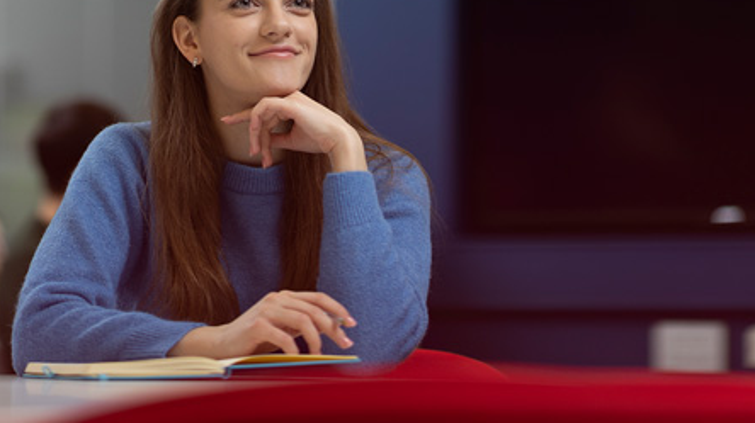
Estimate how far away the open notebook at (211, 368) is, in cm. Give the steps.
Opposite edges: (23, 375), (360, 362)
Actual size: about 33.7 cm
Size in the image = sqrt((360 - 23)^2 + (375 - 362)^2) = 337 px
Focal length: about 1420 px
Distance from the camera = focal length * actual size / size in the image = 1420 * 33.7 / 337 = 142.0 cm
